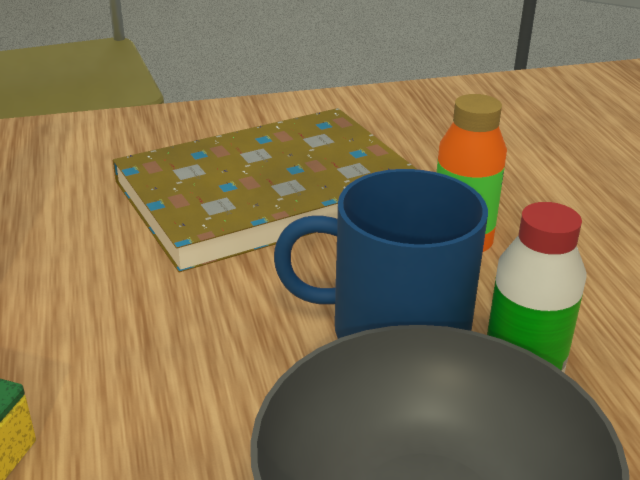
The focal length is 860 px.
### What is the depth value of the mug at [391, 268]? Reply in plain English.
The distance between the lens and the mug at [391, 268] is 45.8cm.

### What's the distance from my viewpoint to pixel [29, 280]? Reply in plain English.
The range from the camera to pixel [29, 280] is 56.6cm.

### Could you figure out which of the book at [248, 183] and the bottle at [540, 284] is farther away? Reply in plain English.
Comparing the book at [248, 183] with the bottle at [540, 284], the object at greater depth is the book.

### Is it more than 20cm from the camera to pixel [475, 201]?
Yes

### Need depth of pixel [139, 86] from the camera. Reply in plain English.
From the viewpoint of this photo, pixel [139, 86] is 190.6cm away.

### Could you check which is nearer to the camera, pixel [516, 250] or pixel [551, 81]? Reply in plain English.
Of pixel [516, 250] and pixel [551, 81], the one in front from the camera's view is pixel [516, 250].

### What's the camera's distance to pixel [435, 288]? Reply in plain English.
Relative to the camera, pixel [435, 288] sits at a depth of 46.5cm.

